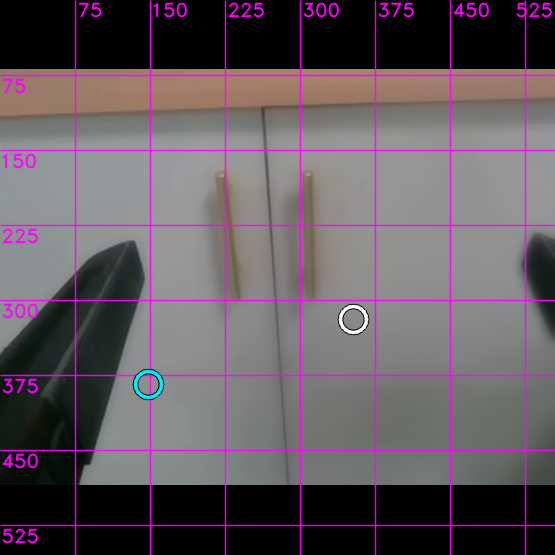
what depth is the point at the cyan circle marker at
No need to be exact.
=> About 642 millimeters.
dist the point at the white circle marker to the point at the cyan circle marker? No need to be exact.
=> About 269 millimeters.
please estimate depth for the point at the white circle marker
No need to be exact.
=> About 572 millimeters.
